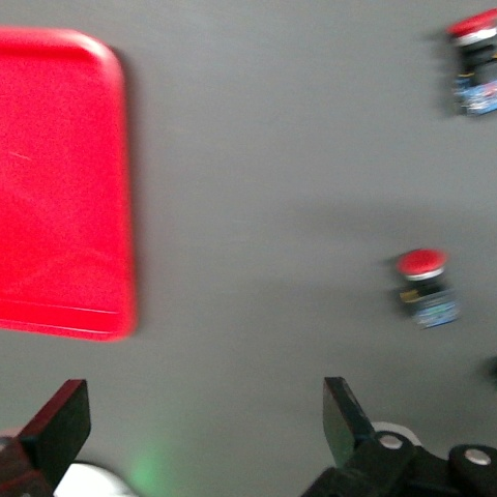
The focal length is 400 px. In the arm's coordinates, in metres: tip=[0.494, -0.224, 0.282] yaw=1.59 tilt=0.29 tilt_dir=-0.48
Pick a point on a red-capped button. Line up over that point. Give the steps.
Red-capped button: at (424, 263)
Where the gripper would land: (260, 221)
Error right in the picture ≈ 0.167 m
Error up in the picture ≈ -0.035 m
Picture right, in the arm's axes = (cos(yaw), sin(yaw)) = (cos(1.59), sin(1.59)) = (-0.019, 1.000)
Picture up, in the arm's axes = (-sin(yaw), cos(yaw)) = (-1.000, -0.019)
Move = error right × picture right + error up × picture up = 0.167 × (-0.019, 1.000) + (-0.035) × (-1.000, -0.019) = (0.032, 0.168) m
Target = tip + move = (0.494, -0.224) + (0.032, 0.168) = (0.526, -0.056) m
Length of the move = √(0.032² + 0.168²) = 0.171 m
Lined up to begin with (within 0.02 m)? 0.171 ≥ 0.02, so no
